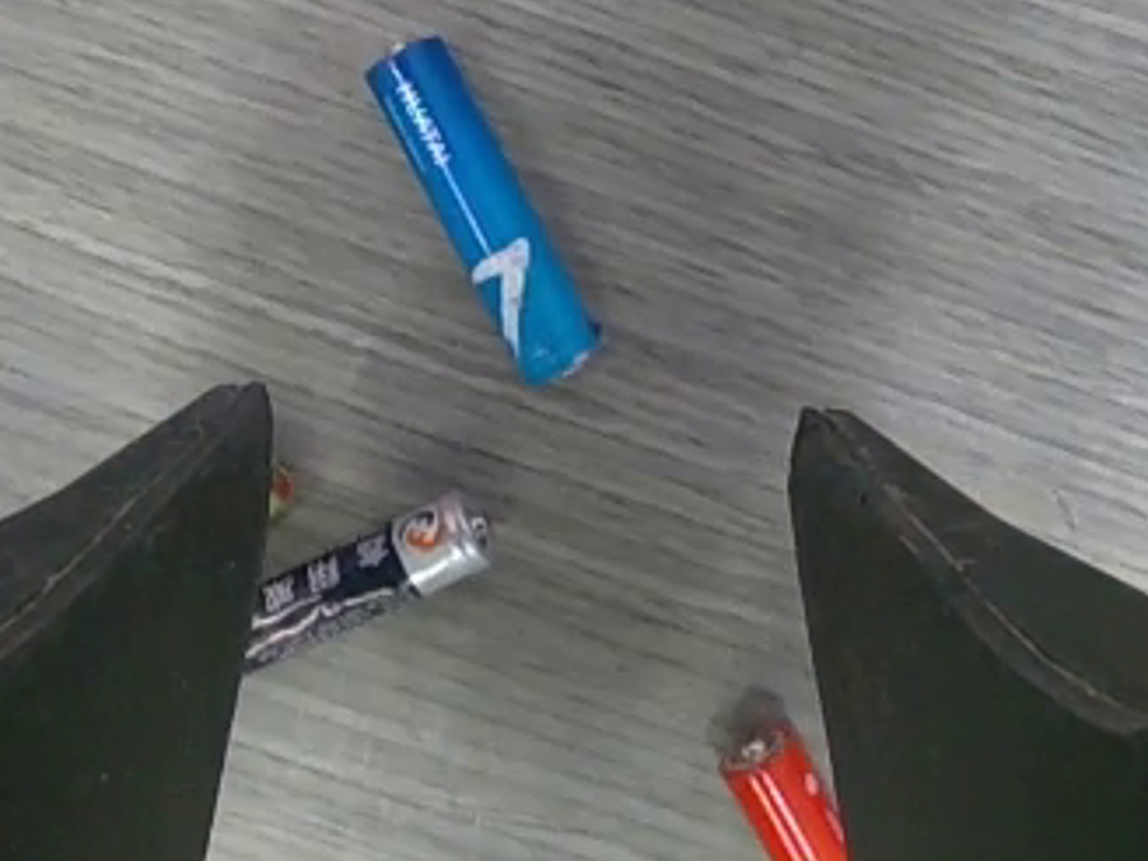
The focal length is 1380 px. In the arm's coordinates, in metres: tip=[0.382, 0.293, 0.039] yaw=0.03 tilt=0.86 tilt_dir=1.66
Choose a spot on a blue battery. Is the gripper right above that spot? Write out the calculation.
Blue battery: pixel (519, 274)
Spot straight below the gripper: (538, 407)
Offset right in the picture ≈ -0.001 m
Offset up in the picture ≈ 0.017 m
Picture right, in the arm's axes = (cos(yaw), sin(yaw)) = (cos(0.03), sin(0.03)) = (1.000, 0.030)
Picture up, in the arm's axes = (-sin(yaw), cos(yaw)) = (-0.030, 1.000)
Move = offset right × picture right + offset up × picture up = -0.001 × (1.000, 0.030) + 0.017 × (-0.030, 1.000) = (-0.002, 0.017) m
New position = tip + move = (0.382, 0.293) + (-0.002, 0.017) = (0.380, 0.310) m
Distance to move = √((-0.002)² + 0.017²) = 0.017 m
Lined up (within 0.02 m)? 0.017 < 0.02, so yes
